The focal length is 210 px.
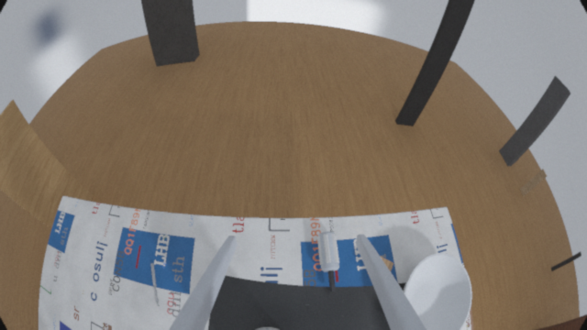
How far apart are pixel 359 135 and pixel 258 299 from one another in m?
1.415

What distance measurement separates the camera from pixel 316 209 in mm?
1092

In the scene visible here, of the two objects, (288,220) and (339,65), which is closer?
(288,220)

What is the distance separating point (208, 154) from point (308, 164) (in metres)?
0.644

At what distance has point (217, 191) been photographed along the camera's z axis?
110.0cm

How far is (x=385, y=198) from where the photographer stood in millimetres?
1167

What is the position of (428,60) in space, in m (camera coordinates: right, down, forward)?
(0.959, -0.745, 1.102)

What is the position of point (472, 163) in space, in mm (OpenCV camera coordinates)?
(1740, -13, 1459)

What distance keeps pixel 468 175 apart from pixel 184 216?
2029 millimetres

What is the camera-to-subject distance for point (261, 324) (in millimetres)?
212

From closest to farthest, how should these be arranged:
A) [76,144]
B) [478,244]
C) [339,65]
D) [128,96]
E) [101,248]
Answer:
[101,248] → [478,244] → [76,144] → [128,96] → [339,65]

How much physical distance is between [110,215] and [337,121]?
151.1 cm

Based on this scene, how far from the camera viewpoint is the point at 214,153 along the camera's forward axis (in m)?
1.255

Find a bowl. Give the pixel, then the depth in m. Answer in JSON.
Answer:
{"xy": [440, 292], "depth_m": 0.235}

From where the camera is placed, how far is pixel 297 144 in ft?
4.469

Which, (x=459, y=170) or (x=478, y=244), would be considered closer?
(x=478, y=244)

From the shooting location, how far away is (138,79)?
1815mm

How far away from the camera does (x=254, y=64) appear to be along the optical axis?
79.53 inches

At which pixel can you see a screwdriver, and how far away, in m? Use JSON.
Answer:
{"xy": [328, 256], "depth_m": 0.254}
